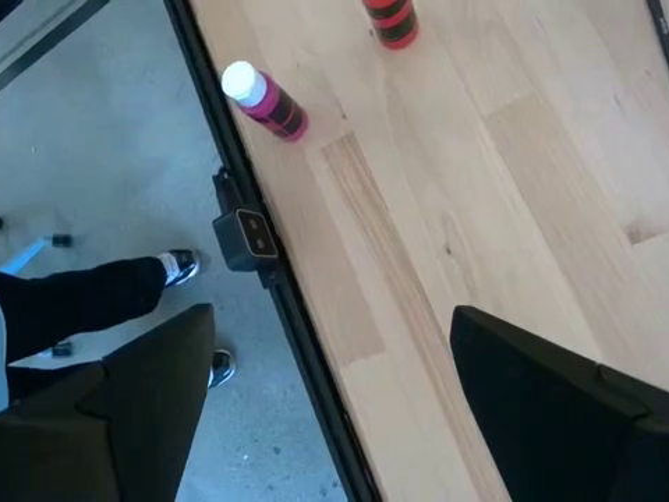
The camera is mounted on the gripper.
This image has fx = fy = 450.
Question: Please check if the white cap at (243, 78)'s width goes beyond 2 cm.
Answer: Yes.

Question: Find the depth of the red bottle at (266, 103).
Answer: Roughly 33.9 cm.

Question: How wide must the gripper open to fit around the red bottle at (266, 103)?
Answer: Roughly 3.0 cm.

